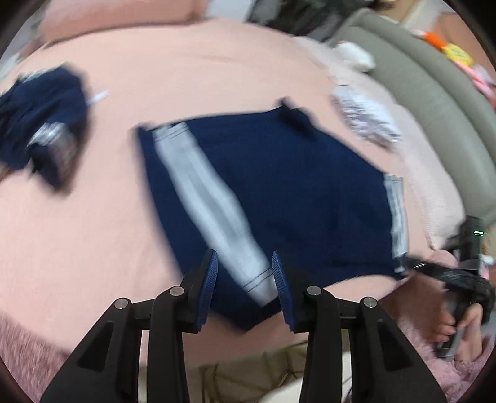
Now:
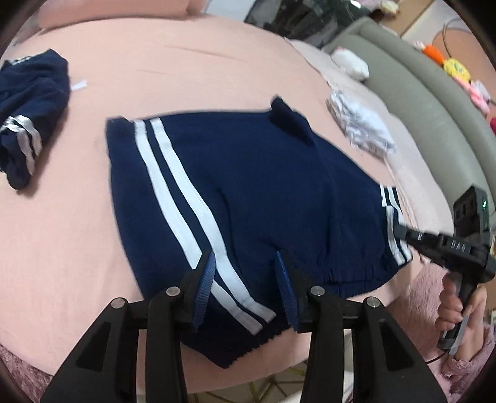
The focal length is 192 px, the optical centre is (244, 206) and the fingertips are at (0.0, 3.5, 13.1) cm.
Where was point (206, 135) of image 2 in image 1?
[224, 138]
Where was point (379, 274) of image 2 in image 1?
[384, 258]
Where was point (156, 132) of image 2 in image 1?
[181, 135]
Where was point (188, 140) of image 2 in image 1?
[208, 144]
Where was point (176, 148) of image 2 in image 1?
[199, 148]
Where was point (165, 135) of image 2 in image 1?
[189, 137]
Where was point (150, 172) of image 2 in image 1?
[177, 170]
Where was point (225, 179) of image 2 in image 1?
[244, 177]
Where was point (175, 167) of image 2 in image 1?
[198, 165]
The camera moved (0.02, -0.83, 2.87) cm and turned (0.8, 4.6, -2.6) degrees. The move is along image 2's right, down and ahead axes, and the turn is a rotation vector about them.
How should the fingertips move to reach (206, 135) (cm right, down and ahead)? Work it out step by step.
In image 1: (224, 138)
Lens distortion: small
With the camera's turn undone = (224, 138) rotated by (-0.8, -4.6, 2.6) degrees = (211, 139)
Disparity in x = 211 − 206 = 5 px, too small to triangulate
Depth ≈ 17.6 cm
Right of the camera ≈ -3.7 cm
Down from the camera ≈ -7.0 cm
Offset = (right, down, depth) − fingertips = (-3.7, -7.0, 17.6) − (0.0, 3.5, 13.1) = (-3.7, -10.5, 4.5) cm
Would closing now pinch that exact spot? no
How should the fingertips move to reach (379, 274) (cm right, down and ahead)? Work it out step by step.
In image 1: (384, 258)
Lens distortion: large, but it has little effect on this depth
With the camera's turn undone = (384, 258) rotated by (-0.8, -4.6, 2.6) degrees = (360, 264)
Disparity in x = 360 − 379 = -19 px
Pixels from centre = 360 − 244 = 116 px
Depth = (focal length × move right − pixels from centre × move ahead) ÷ disparity = (192 × 0.02 − 116 × 2.87) ÷ (-19) = (3.84 − 332.92) ÷ (-19) = -329.08 ÷ (-19) = 17.3 cm
Right of the camera ≈ 15.9 cm
Down from the camera ≈ 7.9 cm
Offset = (right, down, depth) − fingertips = (15.9, 7.9, 17.3) − (0.0, 3.5, 13.1) = (15.9, 4.4, 4.2) cm
Would closing now pinch that exact spot? no
